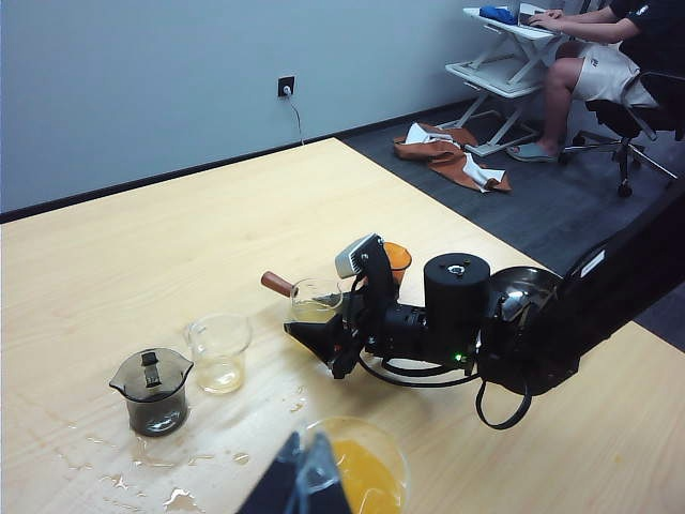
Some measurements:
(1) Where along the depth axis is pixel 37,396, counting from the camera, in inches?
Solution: 18.3 in
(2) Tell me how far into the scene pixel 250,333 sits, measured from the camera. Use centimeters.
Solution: 56.2 cm
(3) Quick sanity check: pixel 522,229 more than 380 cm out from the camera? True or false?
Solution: false
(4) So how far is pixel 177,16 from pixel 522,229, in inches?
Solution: 70.0 in
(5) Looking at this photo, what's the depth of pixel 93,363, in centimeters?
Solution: 50.4 cm
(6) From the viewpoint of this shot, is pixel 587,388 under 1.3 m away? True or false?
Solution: true
